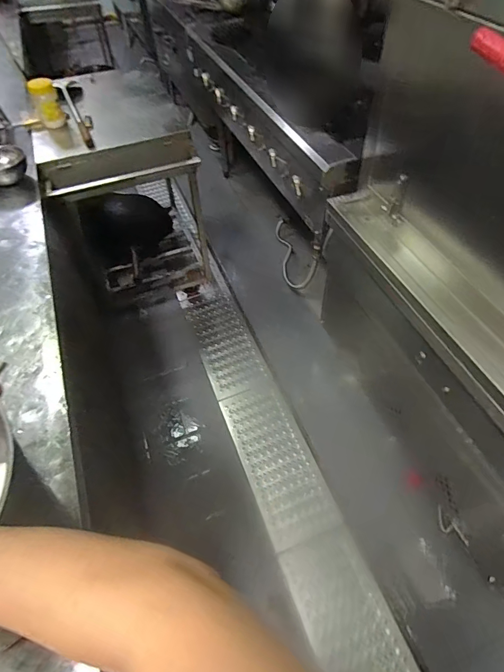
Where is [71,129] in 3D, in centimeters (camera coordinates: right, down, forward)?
(-57.1, -65.5, 125.2)

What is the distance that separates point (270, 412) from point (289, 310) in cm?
59.6

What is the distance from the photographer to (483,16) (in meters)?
0.653

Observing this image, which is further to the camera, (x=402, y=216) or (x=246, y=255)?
(x=246, y=255)

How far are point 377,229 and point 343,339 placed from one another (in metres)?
0.534

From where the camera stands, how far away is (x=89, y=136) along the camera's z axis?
1.219 meters

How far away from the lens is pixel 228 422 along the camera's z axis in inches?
58.68

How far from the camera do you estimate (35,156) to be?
1.120 metres

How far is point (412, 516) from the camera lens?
1.452m

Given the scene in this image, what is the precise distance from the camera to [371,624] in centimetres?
109.2

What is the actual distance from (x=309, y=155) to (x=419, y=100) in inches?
15.34

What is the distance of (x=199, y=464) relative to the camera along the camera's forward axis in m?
1.436

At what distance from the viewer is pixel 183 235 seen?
1949mm

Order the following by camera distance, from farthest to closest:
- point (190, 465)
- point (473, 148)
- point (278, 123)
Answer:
point (190, 465) > point (278, 123) > point (473, 148)

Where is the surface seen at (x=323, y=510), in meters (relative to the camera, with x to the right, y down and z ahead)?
(0.231, 0.568, 1.284)

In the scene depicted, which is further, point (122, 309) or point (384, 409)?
point (122, 309)

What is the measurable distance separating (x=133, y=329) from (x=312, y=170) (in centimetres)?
98.3

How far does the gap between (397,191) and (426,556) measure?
1.247 metres

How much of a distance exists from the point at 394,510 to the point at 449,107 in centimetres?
131.4

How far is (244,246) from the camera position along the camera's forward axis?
213.2cm

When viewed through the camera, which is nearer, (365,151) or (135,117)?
(365,151)

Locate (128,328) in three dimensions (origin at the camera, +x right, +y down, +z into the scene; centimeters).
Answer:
(-53.3, -3.1, 171.1)

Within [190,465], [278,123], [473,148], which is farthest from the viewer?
[190,465]
